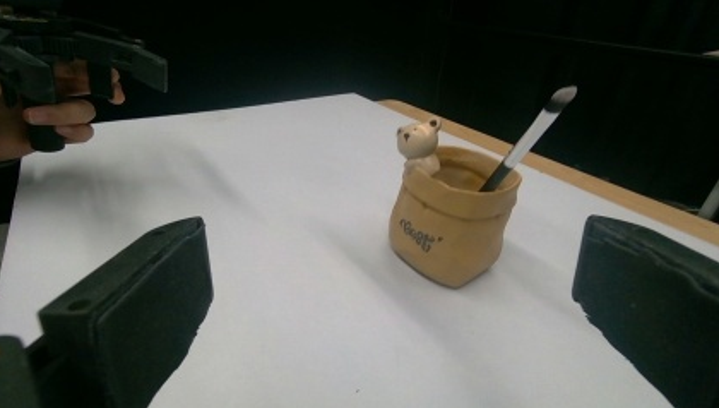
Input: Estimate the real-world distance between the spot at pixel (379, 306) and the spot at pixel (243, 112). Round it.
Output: 44 centimetres
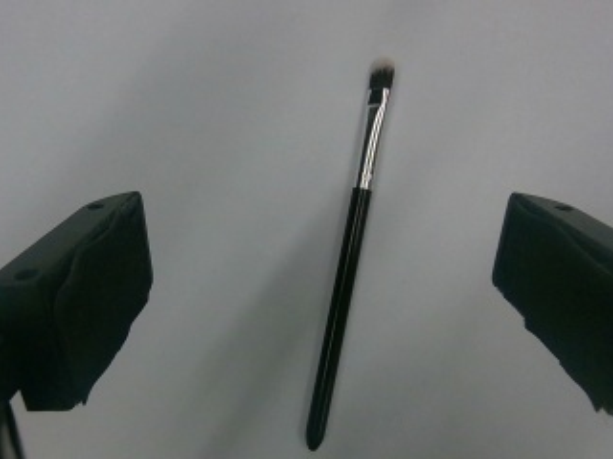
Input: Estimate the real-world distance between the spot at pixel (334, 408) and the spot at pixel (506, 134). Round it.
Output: 13 centimetres
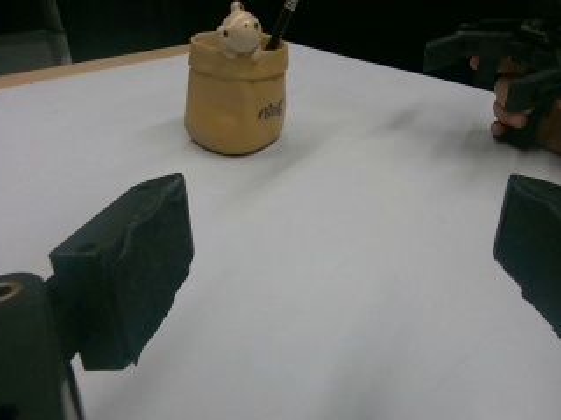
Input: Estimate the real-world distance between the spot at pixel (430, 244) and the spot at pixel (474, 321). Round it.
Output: 6 centimetres
